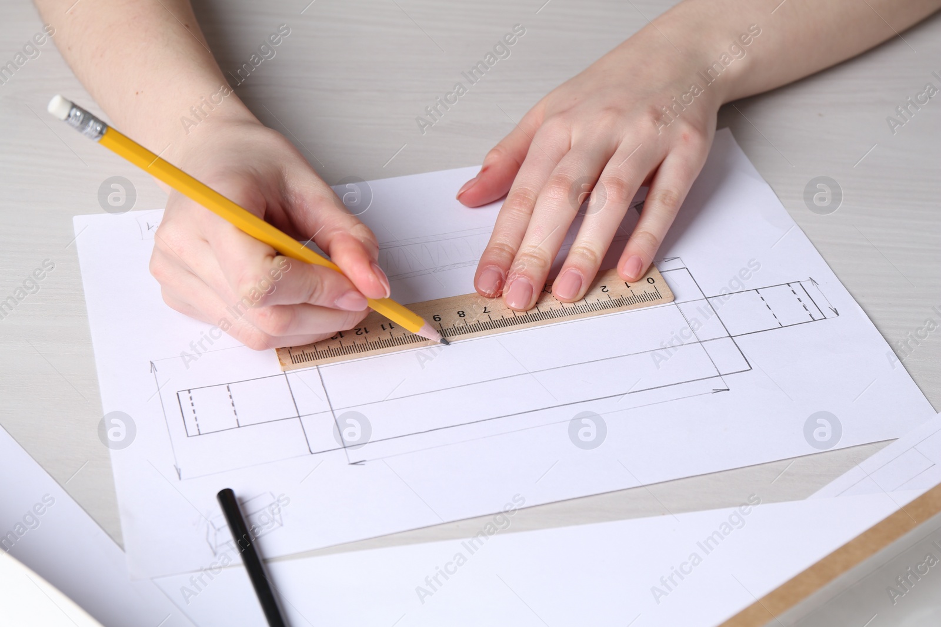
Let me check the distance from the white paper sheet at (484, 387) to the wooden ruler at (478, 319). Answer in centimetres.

3.7 centimetres

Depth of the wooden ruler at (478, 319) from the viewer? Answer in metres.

0.417 metres

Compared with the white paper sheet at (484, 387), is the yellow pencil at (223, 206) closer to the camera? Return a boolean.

True

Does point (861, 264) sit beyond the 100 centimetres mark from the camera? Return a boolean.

False

